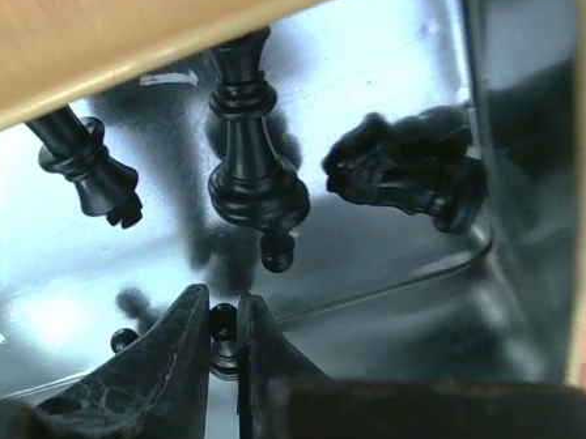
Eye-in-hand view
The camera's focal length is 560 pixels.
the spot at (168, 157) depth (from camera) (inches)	5
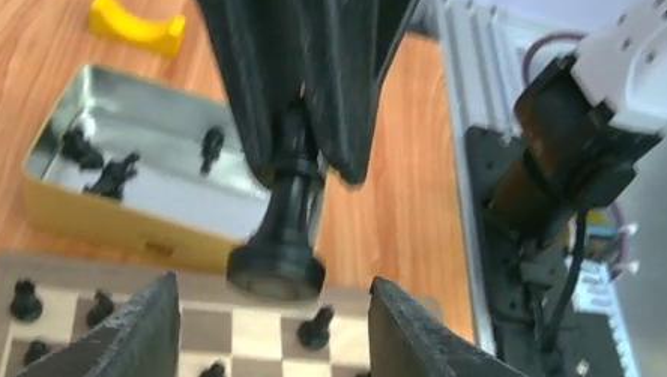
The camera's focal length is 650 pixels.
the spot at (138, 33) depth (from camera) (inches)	21
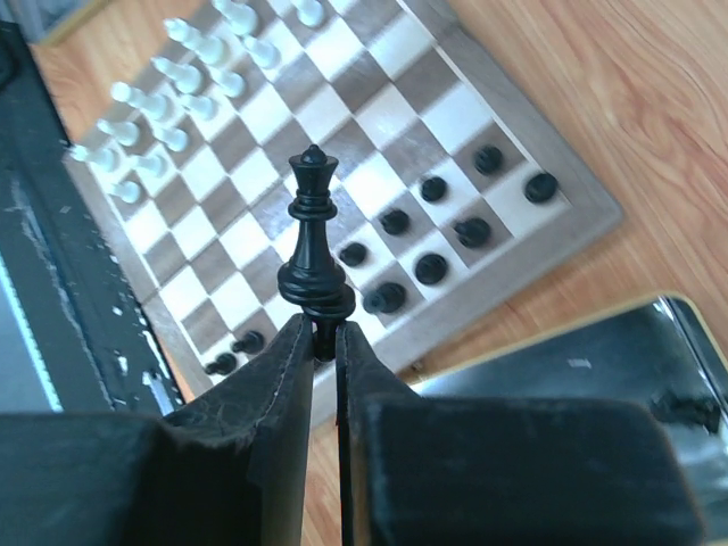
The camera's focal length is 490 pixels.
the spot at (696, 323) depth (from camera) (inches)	9
